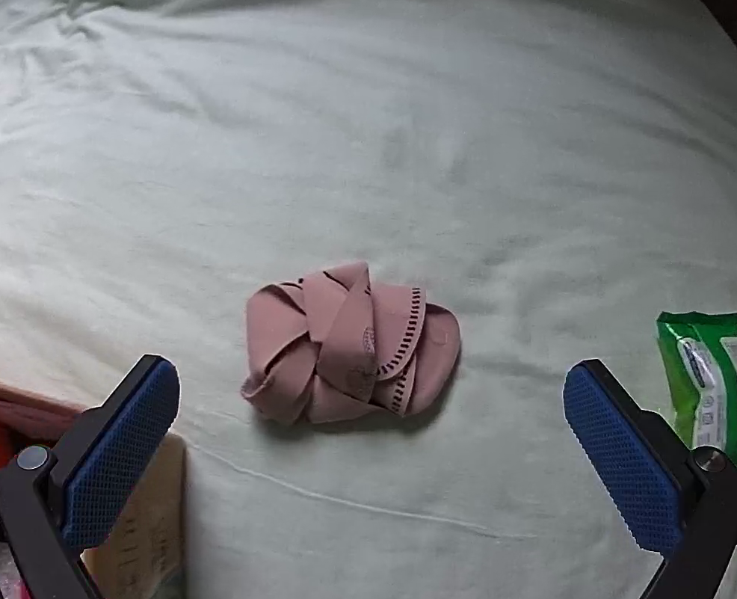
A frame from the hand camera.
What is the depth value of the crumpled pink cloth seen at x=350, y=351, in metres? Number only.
0.202
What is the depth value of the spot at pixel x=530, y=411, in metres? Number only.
0.230
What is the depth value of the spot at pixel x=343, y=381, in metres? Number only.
0.210
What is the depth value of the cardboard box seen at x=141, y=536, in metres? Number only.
0.155
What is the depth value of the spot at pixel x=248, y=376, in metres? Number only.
0.218
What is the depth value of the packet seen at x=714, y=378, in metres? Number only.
0.197
